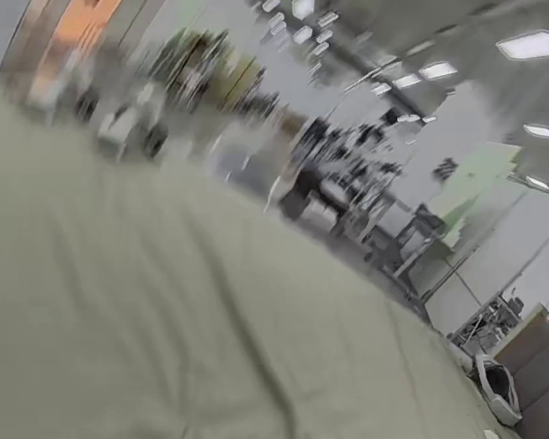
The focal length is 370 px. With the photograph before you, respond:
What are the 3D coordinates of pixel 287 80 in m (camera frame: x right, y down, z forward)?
(0.264, -2.804, 7.301)

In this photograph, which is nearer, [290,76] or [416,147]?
[416,147]

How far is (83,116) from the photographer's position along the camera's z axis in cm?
93.3

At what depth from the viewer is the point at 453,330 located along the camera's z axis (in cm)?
294.2

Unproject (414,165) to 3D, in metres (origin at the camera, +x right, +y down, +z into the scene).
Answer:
(2.314, -0.994, 6.078)

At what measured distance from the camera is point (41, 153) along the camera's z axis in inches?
24.01

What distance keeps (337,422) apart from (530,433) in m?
0.989

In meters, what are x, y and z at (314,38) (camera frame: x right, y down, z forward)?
(0.785, -3.687, 7.110)

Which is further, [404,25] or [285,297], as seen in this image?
[404,25]

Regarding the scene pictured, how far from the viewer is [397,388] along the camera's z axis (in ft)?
2.189

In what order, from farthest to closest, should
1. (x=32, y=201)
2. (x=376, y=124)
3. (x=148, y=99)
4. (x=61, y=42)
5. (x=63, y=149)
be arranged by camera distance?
1. (x=61, y=42)
2. (x=376, y=124)
3. (x=148, y=99)
4. (x=63, y=149)
5. (x=32, y=201)

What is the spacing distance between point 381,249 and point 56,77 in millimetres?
4787

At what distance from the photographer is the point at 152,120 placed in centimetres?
91.8

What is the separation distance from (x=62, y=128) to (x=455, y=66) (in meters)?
7.849

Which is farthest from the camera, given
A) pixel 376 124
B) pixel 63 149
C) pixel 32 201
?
pixel 376 124

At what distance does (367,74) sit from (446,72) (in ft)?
5.214

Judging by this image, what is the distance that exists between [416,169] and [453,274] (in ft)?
9.335

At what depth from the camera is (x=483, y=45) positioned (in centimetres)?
628.7

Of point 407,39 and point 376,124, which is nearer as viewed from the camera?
point 376,124

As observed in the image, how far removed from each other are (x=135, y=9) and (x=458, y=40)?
235.06 inches

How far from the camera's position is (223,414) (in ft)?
1.123

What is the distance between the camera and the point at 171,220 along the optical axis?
67.7 centimetres

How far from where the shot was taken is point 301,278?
2.721 ft
